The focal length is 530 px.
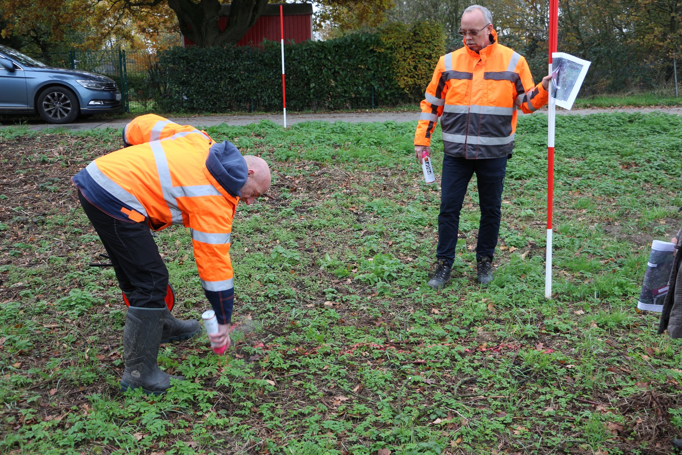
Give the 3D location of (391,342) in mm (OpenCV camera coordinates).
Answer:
(381, 865, 4012)

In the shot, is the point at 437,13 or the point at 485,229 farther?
the point at 437,13

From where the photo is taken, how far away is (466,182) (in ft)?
15.5

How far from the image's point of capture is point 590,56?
1795 centimetres

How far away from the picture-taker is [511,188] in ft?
24.8

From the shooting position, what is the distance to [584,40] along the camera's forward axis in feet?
59.2

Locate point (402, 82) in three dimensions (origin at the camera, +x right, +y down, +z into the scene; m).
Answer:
(1.76, -4.17, 15.34)

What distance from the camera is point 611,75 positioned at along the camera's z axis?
17391 millimetres

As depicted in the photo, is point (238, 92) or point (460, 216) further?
point (238, 92)

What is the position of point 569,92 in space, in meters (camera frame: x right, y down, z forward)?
(1.74, -1.03, 4.07)

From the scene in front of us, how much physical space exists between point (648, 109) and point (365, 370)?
44.7 feet

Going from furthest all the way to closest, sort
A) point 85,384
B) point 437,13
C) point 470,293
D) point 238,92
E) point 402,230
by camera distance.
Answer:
1. point 437,13
2. point 238,92
3. point 402,230
4. point 470,293
5. point 85,384

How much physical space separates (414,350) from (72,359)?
238cm

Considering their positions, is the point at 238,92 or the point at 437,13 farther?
the point at 437,13

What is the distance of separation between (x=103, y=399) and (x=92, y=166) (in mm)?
1391

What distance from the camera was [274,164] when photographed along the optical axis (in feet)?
26.5

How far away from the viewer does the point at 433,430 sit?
9.99 ft

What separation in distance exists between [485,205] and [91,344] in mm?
3397

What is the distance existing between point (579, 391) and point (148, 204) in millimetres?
2853

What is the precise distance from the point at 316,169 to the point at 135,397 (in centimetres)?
518

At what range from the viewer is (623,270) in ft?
16.4

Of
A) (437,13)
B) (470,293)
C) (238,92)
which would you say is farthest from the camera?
(437,13)

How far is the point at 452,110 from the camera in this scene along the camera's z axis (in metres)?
4.57
